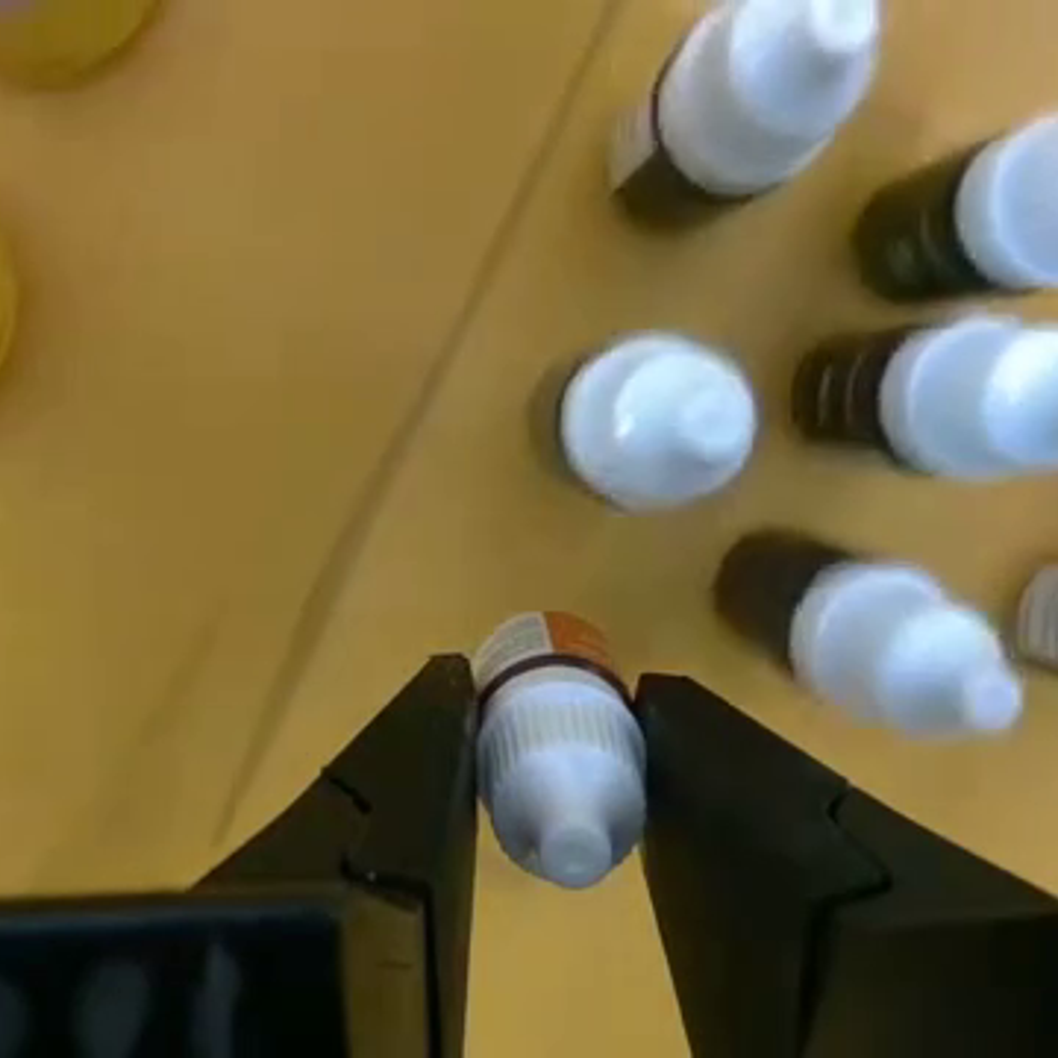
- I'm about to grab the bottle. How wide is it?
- 1.7 cm
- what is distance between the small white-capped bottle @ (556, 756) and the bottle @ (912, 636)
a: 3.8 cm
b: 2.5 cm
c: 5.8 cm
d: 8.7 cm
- a
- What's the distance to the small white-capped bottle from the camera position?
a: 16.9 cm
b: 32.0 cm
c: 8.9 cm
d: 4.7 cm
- c
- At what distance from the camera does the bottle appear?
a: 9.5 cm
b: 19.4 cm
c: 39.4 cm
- a
